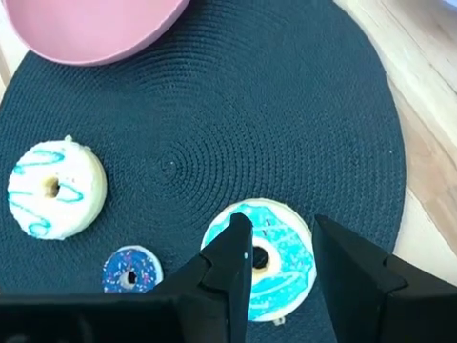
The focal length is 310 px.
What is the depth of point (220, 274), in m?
0.065
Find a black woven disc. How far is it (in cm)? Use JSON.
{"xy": [245, 113], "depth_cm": 25.4}
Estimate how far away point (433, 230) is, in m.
0.218
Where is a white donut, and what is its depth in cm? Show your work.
Position in the image: (56, 189)
Opposite edges: (14, 217), (99, 161)
Apparent size = sqrt((99 - 14)^2 + (217 - 161)^2) = 102 px
Physical size ≈ 8.2 cm
Depth = focal length * physical size / apparent size = 310 * 8.2 / 102 = 24.9 cm
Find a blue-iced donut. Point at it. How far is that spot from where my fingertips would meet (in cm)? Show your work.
Where the fingertips would meet: pixel (282, 226), depth ≈ 10.9 cm
Blue-iced donut: pixel (132, 267), depth ≈ 24.3 cm
Ahead = object depth - fingertip depth = 24.3 - 10.9 = 13.4 cm
Right of the fingertips ≈ -10.5 cm
Down from the fingertips ≈ 5.5 cm
Straight-line distance = sqrt(ahead^2 + right^2 + down^2) = sqrt(13.4^2 + (-10.5)^2 + 5.5^2) = 17.9 cm
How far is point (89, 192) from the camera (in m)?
0.247
